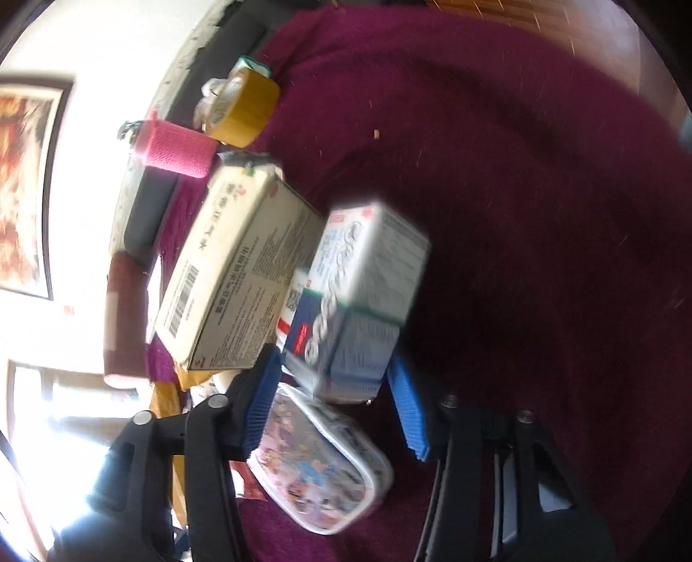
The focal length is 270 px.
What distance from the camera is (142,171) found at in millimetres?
1232

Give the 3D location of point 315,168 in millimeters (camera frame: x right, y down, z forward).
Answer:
(-13, -89, 192)

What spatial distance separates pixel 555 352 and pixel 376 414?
9.6 cm

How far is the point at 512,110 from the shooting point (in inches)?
3.48

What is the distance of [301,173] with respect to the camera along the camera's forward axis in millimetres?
204

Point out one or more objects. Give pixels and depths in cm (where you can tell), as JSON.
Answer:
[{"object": "big white carton", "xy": [234, 277]}, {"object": "small blue-and-white box", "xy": [355, 303], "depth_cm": 9.0}]

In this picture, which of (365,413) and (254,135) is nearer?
(365,413)

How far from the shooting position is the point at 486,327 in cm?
9.9

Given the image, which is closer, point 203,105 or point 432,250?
point 432,250

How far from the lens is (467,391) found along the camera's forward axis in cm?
10.0

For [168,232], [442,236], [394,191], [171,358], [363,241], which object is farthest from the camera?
[168,232]

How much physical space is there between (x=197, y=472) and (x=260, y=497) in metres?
0.221

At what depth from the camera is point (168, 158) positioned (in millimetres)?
339

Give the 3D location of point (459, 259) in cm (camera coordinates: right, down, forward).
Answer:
(5.7, -1.2, 11.1)

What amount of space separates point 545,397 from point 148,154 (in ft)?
1.699

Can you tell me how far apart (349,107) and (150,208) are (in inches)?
61.00

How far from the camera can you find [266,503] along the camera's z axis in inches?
7.50

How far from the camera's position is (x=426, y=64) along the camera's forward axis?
0.120m
